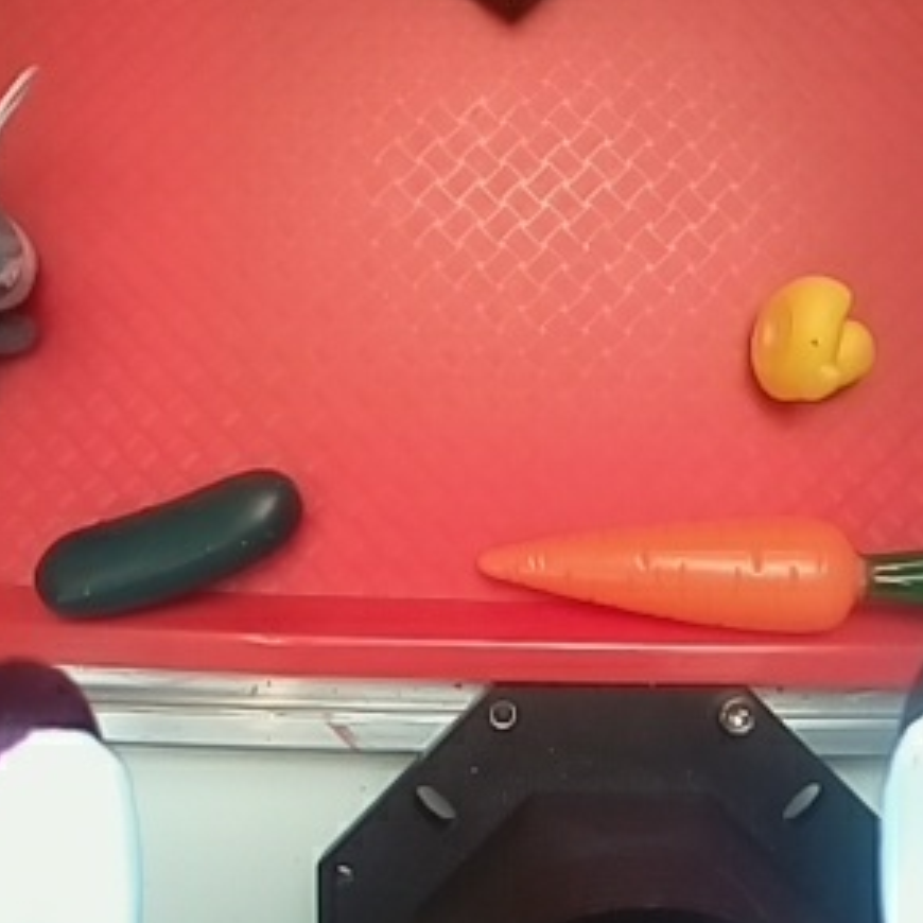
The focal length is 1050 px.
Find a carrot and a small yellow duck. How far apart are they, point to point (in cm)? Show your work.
Carrot: pixel (720, 574), depth ≈ 27.2 cm
Small yellow duck: pixel (810, 342), depth ≈ 28.0 cm
Difference in the image plane ≈ 6.6 cm
Depth difference = 28.0 - 27.2 = 0.8 cm
Straight-line distance = sqrt(difference in the image plane^2 + depth difference^2) = sqrt(6.6^2 + 0.8^2) = 6.6 cm
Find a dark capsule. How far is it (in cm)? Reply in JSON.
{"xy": [163, 542], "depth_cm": 27.5}
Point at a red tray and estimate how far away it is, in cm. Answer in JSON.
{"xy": [453, 622], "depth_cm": 28.2}
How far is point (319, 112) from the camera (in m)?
0.302
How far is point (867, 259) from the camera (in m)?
0.296
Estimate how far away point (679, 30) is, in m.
0.302
